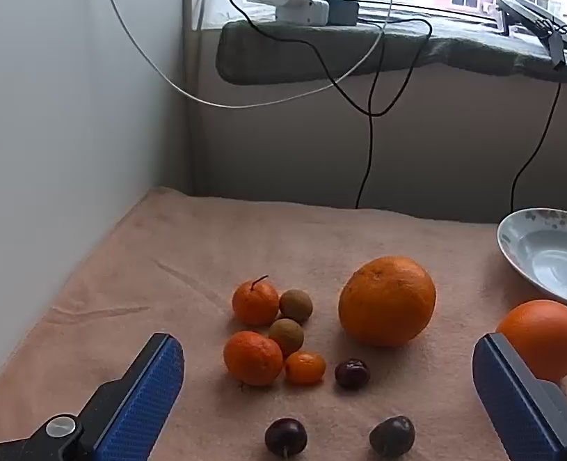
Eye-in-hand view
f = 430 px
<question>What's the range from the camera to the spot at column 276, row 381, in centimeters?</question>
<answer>I'd say 28.4 cm.</answer>
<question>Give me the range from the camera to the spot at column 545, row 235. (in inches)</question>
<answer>It's about 16.1 in away.</answer>
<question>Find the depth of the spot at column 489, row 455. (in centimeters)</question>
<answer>That's 22.0 cm.</answer>
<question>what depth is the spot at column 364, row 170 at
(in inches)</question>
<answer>The depth is 23.6 in.</answer>
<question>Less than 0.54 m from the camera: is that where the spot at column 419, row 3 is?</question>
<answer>no</answer>
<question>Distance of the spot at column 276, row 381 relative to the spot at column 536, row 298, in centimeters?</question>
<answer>It's about 25.2 cm.</answer>
